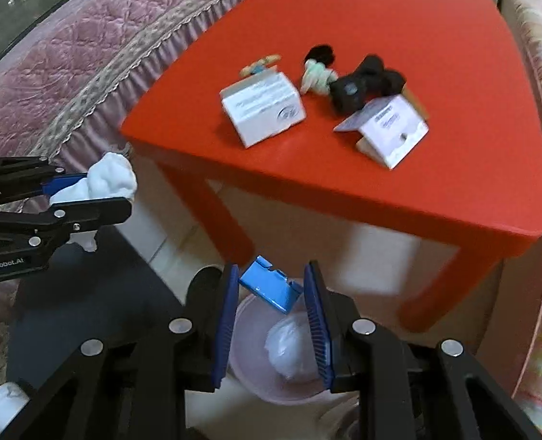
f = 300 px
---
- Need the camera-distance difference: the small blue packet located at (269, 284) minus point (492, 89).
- Just about -5.0 inches.
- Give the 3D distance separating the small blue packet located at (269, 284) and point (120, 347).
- roughly 2.7 inches
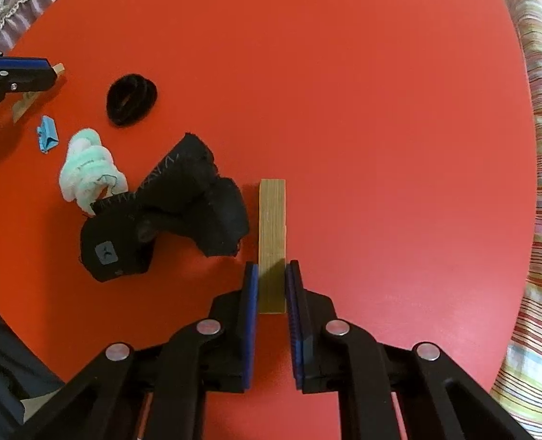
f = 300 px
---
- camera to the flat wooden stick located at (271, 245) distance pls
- Estimated at 5.1 inches.
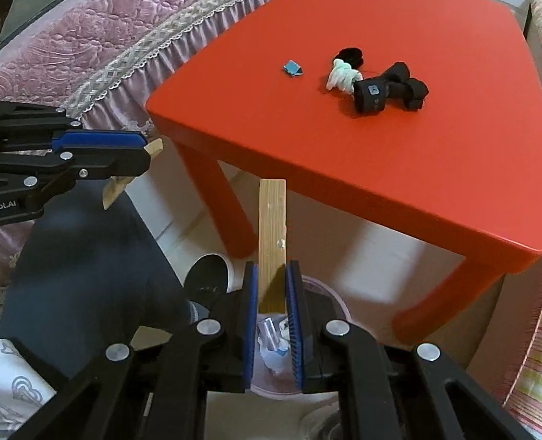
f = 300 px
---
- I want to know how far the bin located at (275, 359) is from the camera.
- The depth is 23.0 inches.
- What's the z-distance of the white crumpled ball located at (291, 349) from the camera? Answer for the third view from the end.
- 23.8 inches or so.
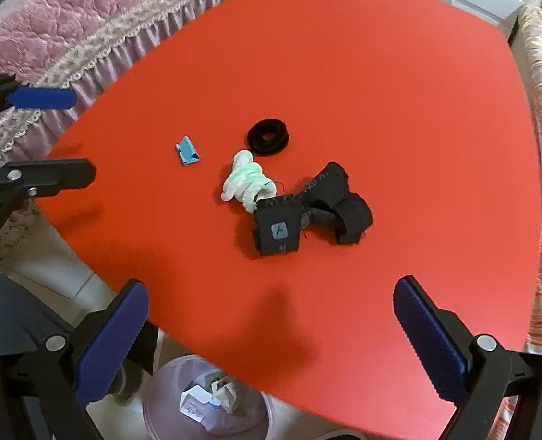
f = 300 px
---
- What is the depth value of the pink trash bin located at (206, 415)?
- The pink trash bin located at (206, 415) sits about 20.4 inches away.
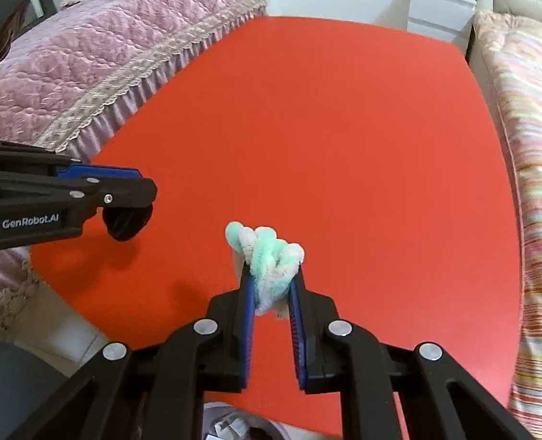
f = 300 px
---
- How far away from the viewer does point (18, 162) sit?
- About 4.9 inches.
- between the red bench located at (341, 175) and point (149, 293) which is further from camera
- I'd go with the red bench located at (341, 175).
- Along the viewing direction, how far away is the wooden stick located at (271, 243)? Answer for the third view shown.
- 5.1 inches from the camera.
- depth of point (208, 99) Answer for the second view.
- 6.6 inches, roughly.
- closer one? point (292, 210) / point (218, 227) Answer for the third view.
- Point (218, 227) sits closer.
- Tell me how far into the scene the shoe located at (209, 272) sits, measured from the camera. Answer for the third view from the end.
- 28.0 inches from the camera.
